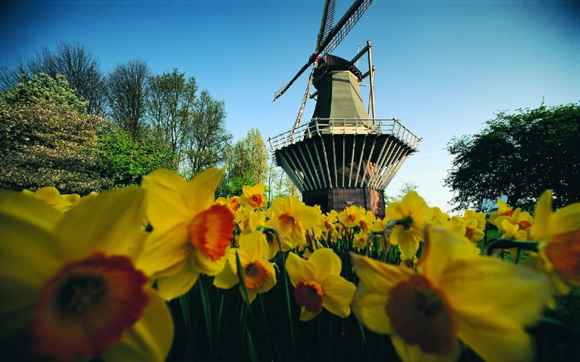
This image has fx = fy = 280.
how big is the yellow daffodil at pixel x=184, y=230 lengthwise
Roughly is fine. 90 mm
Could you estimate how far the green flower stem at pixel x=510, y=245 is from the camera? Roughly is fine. 215 mm
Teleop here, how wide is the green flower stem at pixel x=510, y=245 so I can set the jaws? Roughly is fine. 7 mm
